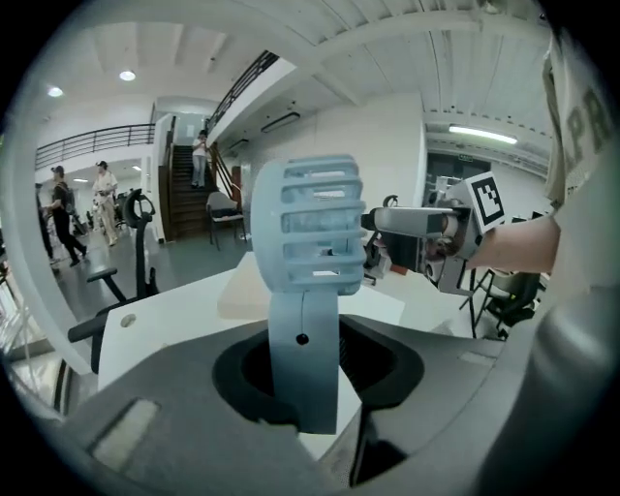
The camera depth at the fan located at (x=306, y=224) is 0.08 meters.
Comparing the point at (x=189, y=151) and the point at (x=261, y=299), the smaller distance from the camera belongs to the point at (x=261, y=299).
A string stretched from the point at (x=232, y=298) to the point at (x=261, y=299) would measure 0.07 meters.
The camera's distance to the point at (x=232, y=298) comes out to 0.32 meters.
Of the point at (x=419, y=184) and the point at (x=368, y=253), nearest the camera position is the point at (x=368, y=253).
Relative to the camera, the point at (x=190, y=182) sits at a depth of 2.96 meters.
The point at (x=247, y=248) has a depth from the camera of 2.02 meters.
